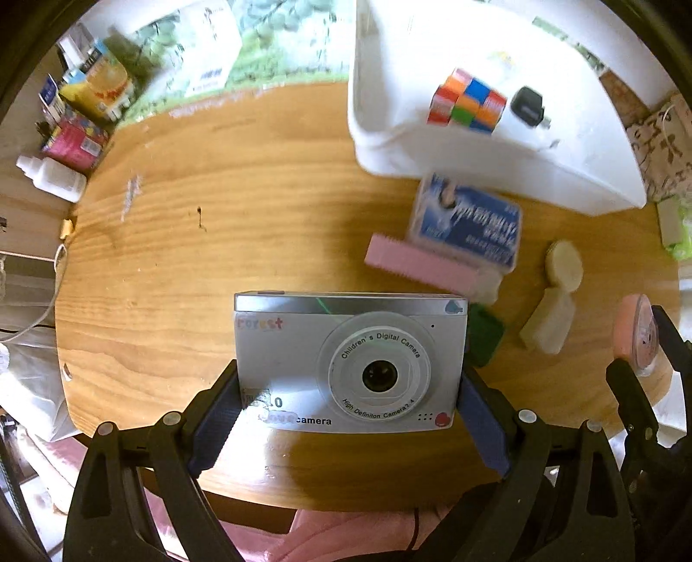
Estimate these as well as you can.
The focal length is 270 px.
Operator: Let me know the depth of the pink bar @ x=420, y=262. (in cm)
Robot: around 18.4 cm
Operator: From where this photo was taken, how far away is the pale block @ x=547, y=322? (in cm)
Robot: around 18.0 cm
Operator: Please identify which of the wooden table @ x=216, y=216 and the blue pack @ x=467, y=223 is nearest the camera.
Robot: the blue pack
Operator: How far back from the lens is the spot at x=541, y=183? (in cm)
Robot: around 16.7 cm
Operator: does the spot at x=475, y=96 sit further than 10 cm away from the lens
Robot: yes
